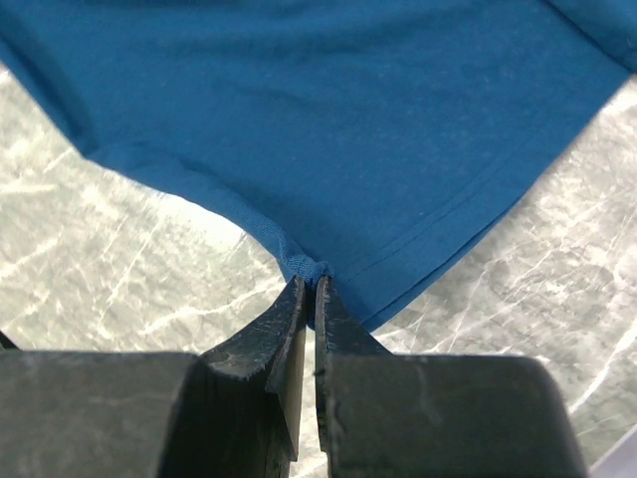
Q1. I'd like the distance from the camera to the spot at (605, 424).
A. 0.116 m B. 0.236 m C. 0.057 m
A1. B

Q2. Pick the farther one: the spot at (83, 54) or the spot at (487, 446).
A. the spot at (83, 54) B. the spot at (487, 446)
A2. A

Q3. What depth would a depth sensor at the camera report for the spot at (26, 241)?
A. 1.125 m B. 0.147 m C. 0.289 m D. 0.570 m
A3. C

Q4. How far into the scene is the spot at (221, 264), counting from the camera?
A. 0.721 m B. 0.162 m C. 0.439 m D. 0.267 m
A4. D

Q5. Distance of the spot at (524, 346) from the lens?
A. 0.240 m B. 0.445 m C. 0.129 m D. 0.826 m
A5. A

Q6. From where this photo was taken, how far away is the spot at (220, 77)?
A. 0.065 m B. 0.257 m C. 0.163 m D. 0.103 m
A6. B

